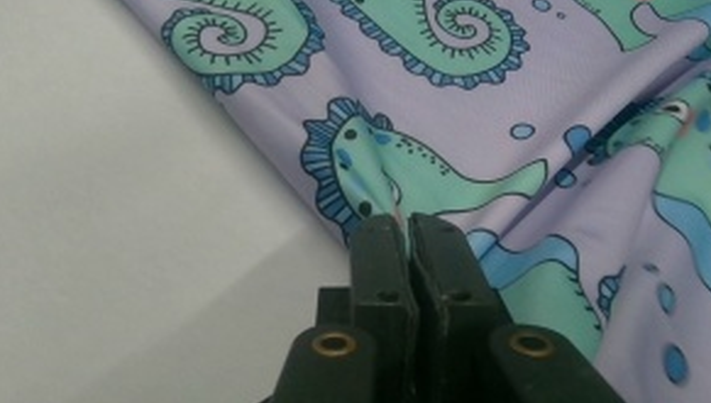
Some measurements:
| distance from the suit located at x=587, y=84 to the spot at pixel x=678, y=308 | 70 millimetres. |
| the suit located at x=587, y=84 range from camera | 146 millimetres. |
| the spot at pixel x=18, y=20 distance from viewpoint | 146 millimetres. |
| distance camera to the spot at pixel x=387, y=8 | 156 millimetres. |
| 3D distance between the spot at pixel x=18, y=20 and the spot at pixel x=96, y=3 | 21 millimetres. |
